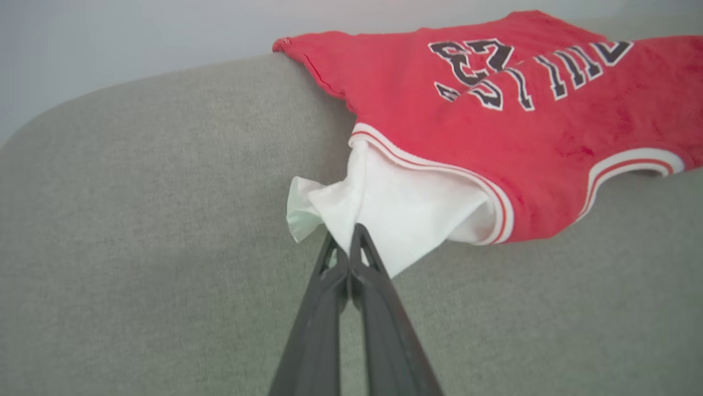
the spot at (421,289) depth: 196mm
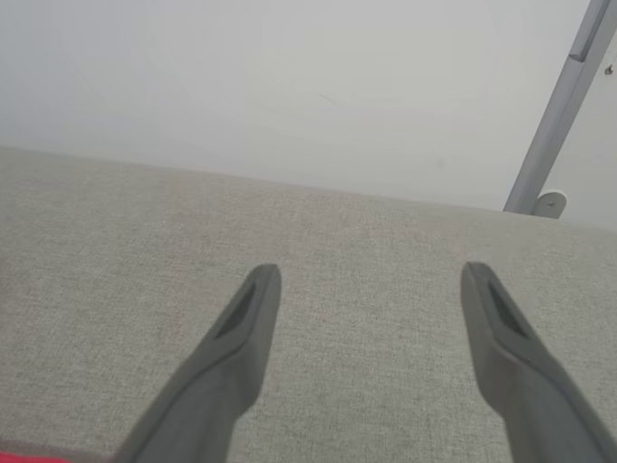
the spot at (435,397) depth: 255mm
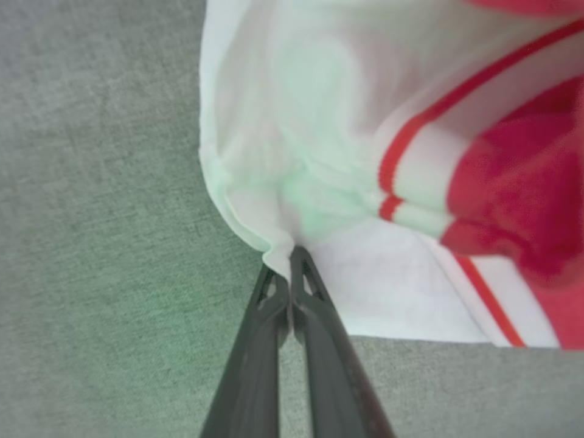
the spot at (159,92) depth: 79mm
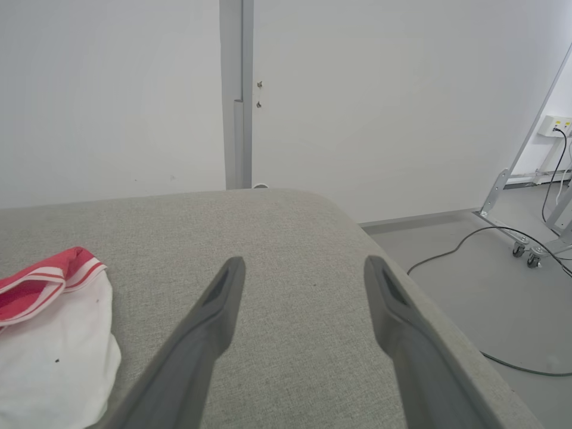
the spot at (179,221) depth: 356mm
